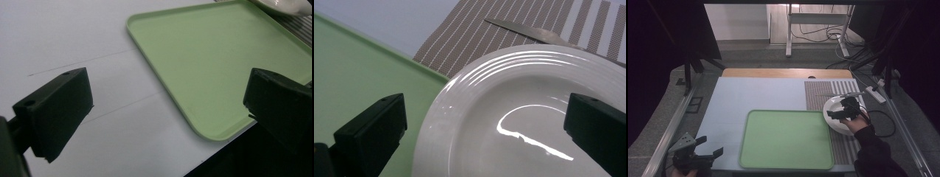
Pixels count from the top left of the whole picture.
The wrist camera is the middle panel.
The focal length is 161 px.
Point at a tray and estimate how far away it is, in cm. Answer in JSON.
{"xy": [358, 74], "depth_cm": 19.6}
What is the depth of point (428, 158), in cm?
12.8
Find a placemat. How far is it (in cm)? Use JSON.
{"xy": [479, 41], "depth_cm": 20.7}
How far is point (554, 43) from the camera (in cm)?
19.8
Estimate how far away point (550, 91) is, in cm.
15.6
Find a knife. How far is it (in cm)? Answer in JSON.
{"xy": [530, 31], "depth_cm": 20.7}
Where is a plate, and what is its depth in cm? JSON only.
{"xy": [519, 122], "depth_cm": 15.5}
